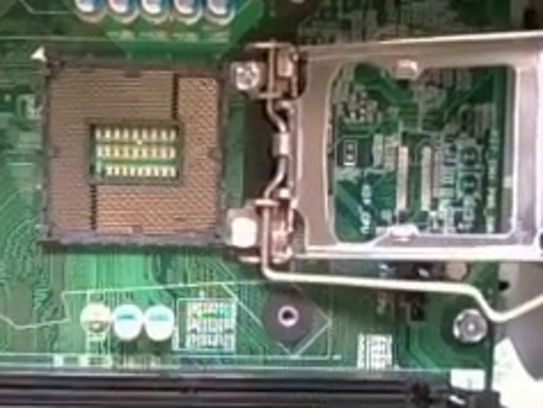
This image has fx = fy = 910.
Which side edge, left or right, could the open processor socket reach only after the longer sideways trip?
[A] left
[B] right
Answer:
B
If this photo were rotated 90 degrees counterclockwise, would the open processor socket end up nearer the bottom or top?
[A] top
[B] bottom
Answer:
B
